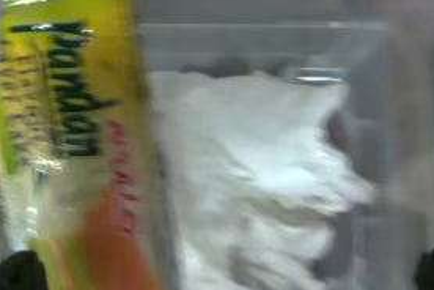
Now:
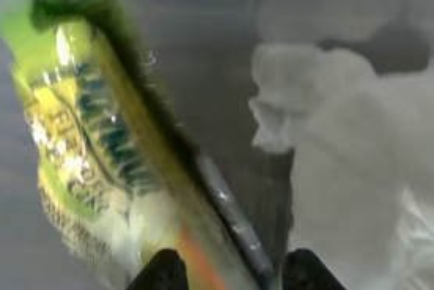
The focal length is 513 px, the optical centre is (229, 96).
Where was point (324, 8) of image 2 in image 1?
[180, 48]
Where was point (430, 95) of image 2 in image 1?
[234, 89]
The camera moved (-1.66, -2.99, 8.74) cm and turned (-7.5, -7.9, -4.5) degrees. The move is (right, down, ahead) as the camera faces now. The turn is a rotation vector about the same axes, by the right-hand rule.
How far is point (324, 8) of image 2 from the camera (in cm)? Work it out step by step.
In image 1: (180, 48)
Lens distortion: small
Without the rotation = (180, 48) rotated by (7.5, 7.9, 4.5) degrees = (257, -22)
Disparity in x = 257 - 324 = -67 px
Pixels from centre = 257 - 229 = 28 px
Depth = (focal length * move right - pixels from centre * move ahead) / disparity = (513 * (-1.66) - 28 * 8.74) / (-67) = (-851.58 - 244.72) / (-67) = -1096.3 / (-67) = 16.4 cm
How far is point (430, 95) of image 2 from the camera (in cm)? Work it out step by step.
In image 1: (234, 89)
Lens distortion: small
Without the rotation = (234, 89) rotated by (7.5, 7.9, 4.5) degrees = (309, 24)
Disparity in x = 309 - 430 = -121 px
Pixels from centre = 309 - 229 = 80 px
Depth = (focal length * move right - pixels from centre * move ahead) / disparity = (513 * (-1.66) - 80 * 8.74) / (-121) = (-851.58 - 699.2) / (-121) = -1550.78 / (-121) = 12.8 cm
